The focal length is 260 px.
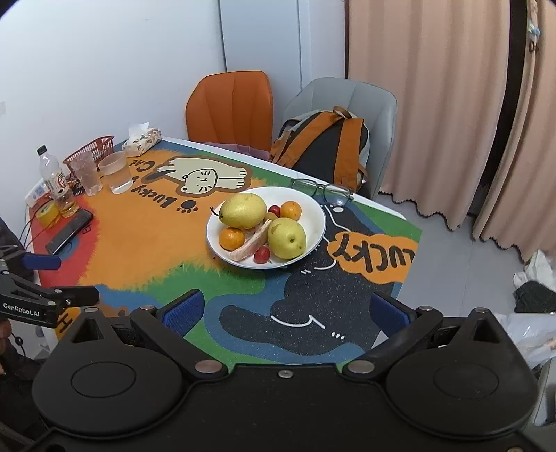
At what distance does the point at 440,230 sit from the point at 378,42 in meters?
1.23

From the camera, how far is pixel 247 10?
925 mm

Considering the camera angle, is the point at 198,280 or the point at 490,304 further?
the point at 490,304

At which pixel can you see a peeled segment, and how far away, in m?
(252, 245), 0.404 m

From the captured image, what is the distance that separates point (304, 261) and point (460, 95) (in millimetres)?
1297

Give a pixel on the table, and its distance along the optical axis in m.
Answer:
(146, 250), 0.455 m

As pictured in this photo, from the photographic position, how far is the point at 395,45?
1065mm

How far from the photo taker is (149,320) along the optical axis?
7.6 cm

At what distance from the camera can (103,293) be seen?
37.7 cm

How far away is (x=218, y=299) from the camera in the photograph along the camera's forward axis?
375 millimetres

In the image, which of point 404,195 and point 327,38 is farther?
point 404,195

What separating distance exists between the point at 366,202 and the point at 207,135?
1.05 meters

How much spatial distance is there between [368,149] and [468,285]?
3.428ft

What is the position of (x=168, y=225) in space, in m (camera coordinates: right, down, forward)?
(-0.245, -0.008, 0.505)

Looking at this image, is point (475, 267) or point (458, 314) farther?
point (475, 267)

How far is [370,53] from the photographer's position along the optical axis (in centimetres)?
117.3

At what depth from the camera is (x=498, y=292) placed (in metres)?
1.09

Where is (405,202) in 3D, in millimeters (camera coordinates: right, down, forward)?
(861, -190, 1709)

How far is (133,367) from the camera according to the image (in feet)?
0.16

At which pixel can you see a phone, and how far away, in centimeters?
(70, 231), 49.4 centimeters
